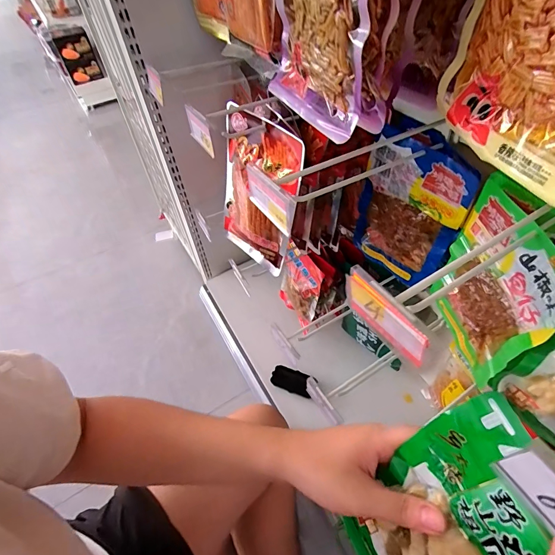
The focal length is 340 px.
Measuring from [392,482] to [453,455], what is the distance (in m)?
0.07

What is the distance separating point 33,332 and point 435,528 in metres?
1.41

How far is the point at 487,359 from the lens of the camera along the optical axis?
0.43 m

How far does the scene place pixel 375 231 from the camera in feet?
1.87

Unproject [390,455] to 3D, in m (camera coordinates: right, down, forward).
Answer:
(0.094, 0.146, 0.284)

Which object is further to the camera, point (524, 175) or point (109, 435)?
point (109, 435)

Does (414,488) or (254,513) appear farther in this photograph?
(254,513)

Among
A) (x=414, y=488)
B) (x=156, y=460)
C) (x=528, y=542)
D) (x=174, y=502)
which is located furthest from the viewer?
(x=174, y=502)

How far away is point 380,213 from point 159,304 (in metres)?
0.96

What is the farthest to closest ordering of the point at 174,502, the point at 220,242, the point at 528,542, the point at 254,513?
the point at 220,242 → the point at 254,513 → the point at 174,502 → the point at 528,542

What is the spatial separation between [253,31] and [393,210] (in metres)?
0.31

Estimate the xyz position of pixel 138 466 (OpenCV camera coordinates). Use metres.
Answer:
(-0.139, 0.189, 0.353)

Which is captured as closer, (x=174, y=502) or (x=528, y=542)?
(x=528, y=542)

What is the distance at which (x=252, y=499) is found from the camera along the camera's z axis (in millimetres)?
626

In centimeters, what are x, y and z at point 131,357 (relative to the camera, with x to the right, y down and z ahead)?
(-46.9, 25.3, 110.8)

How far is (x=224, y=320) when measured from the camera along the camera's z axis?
1.07m

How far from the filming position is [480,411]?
238 mm

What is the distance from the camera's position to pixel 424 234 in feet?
1.62

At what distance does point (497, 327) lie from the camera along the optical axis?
15.88 inches

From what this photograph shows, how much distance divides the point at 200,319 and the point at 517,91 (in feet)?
3.45

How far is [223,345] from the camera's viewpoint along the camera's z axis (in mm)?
1046

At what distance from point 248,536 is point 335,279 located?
52.7 cm

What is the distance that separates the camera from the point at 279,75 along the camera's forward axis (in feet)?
1.18
